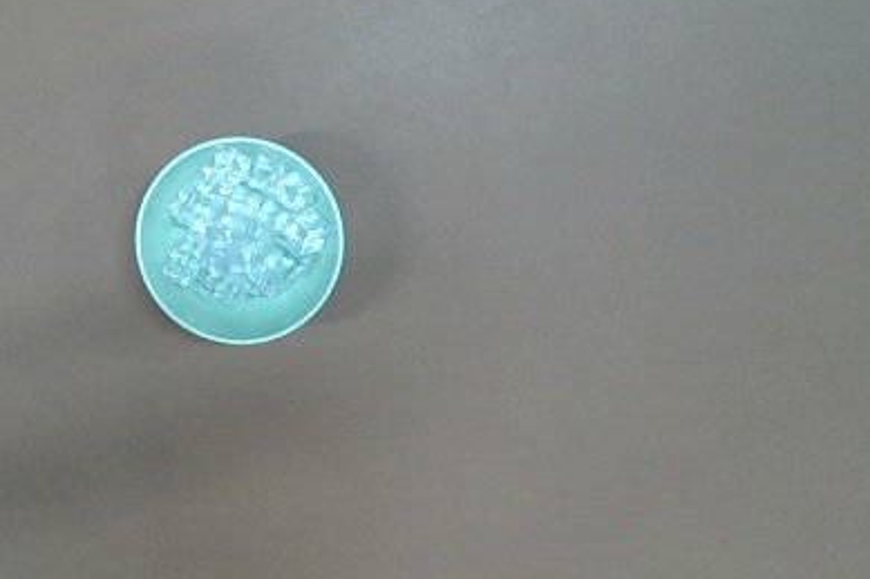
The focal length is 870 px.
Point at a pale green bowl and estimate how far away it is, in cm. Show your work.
Position in the image: (249, 320)
Edges: (135, 240), (343, 240)
Size in the image = 343 − 135 = 208 px
Actual size ≈ 13.5 cm
Depth = focal length × actual size / size in the image = 870 × 13.5 / 208 = 56.5 cm
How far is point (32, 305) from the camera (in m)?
0.620
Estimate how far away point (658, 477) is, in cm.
64.1
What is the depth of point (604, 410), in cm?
63.2
